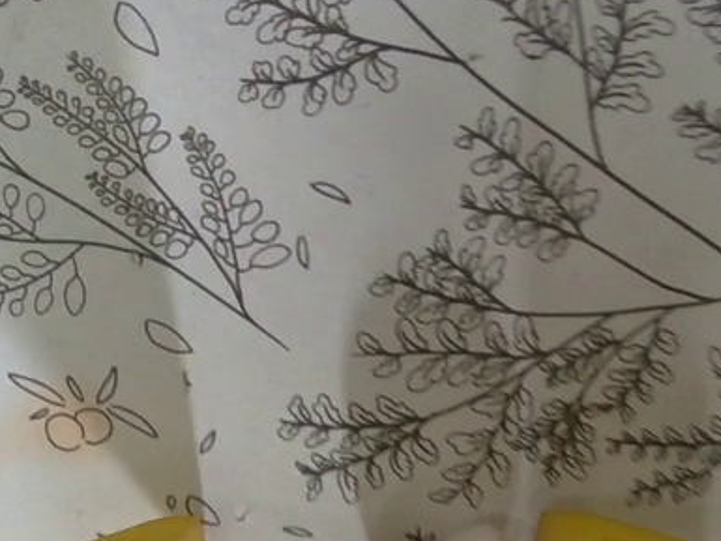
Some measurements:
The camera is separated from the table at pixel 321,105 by 8.6 cm.
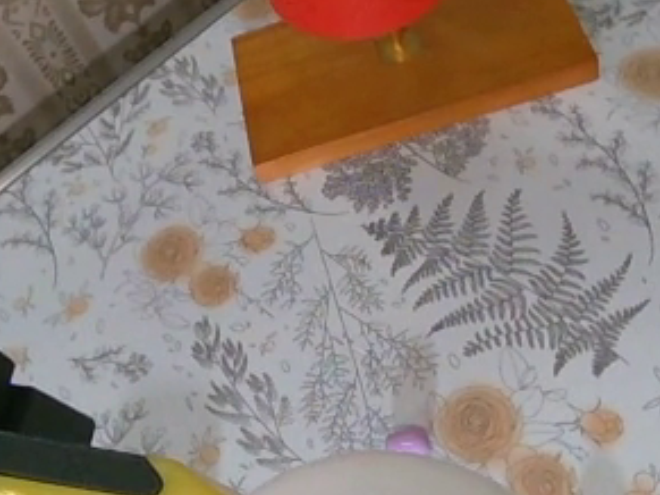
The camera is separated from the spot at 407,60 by 56.0 cm.
